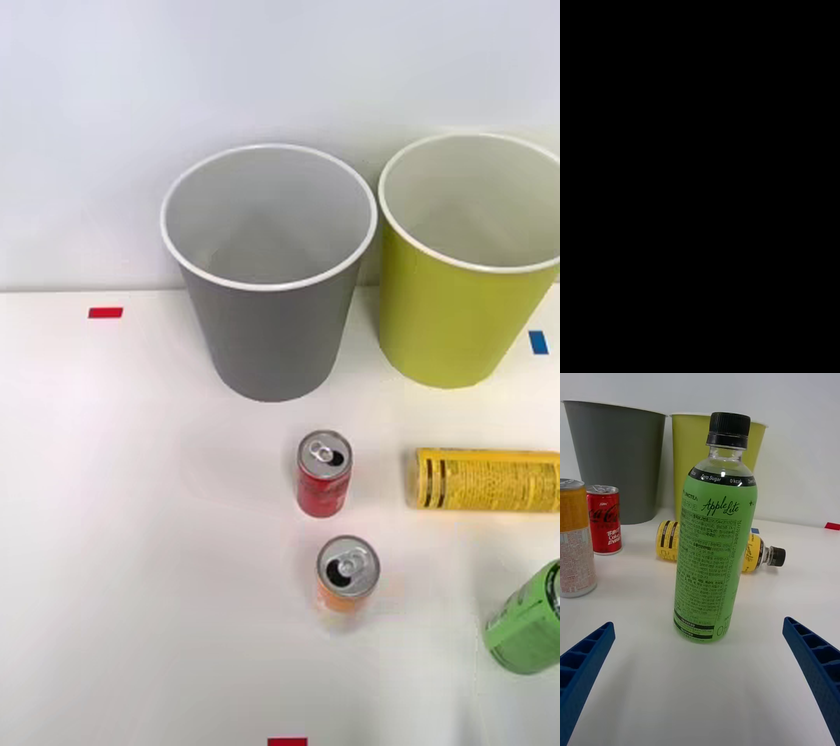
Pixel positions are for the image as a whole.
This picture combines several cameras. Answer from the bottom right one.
Question: Determine whether the green bottle at <716, 548> is narrower than 9 cm.
Answer: yes

Question: What's the overall length of the green bottle at <716, 548>? Report lengths in centimetres. Reply in plain English.
Answer: The longest visible dimension of the green bottle at <716, 548> is 20.2 cm.

Question: how far is the yellow bottle at <758, 551> from the green bottle at <716, 548> in real life
Report lengths in centimetres. Reply in plain English.
Answer: As the crow flies, the green bottle at <716, 548> to the yellow bottle at <758, 551> is 18.4 cm.

